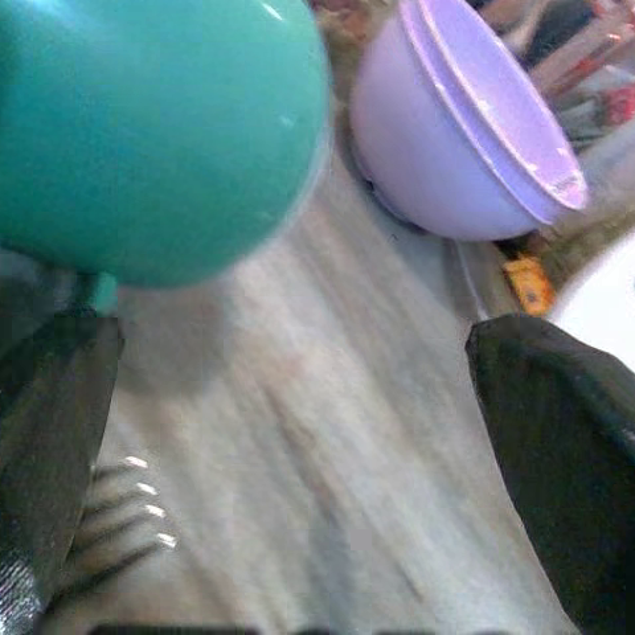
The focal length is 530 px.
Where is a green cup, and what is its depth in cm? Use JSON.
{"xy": [131, 142], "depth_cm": 7.9}
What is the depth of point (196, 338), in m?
0.151
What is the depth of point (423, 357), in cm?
24.6
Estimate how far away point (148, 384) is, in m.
0.132
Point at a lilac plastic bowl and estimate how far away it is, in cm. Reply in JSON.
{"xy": [461, 146], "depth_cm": 23.1}
